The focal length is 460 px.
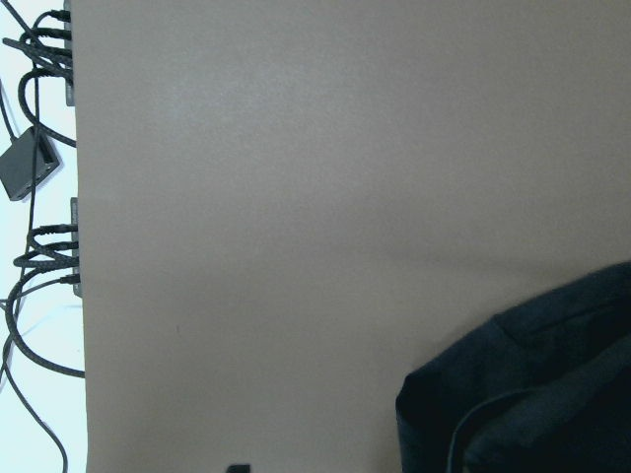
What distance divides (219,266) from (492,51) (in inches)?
7.08

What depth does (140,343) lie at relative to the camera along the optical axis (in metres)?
0.294

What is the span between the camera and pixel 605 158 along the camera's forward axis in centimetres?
19.0

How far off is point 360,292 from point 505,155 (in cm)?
9.5

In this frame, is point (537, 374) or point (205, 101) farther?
point (205, 101)

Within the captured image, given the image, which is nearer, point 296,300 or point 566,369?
point 566,369

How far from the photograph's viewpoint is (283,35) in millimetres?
238

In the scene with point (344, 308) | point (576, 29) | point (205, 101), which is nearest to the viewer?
point (576, 29)

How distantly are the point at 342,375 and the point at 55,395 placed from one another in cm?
38.4

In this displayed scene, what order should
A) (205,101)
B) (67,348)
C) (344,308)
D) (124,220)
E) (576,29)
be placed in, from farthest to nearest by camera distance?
(67,348) → (124,220) → (205,101) → (344,308) → (576,29)

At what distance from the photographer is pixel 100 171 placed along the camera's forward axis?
0.294m

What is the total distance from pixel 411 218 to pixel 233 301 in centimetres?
11.4

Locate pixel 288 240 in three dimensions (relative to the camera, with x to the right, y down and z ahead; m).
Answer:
(-0.016, 0.003, 0.249)

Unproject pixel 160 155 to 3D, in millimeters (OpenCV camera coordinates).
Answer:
(-94, -48, 275)

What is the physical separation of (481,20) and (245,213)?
151 millimetres

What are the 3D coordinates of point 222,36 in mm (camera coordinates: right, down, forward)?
(-52, -109, 251)

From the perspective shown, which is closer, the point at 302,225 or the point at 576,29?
the point at 576,29

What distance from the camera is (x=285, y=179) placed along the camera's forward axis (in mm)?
246

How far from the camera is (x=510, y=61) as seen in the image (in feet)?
0.656

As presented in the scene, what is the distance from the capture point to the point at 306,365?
0.250 m

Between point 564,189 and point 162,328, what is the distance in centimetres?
23.6

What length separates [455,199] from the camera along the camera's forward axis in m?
0.214

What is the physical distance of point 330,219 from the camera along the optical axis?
23.8cm
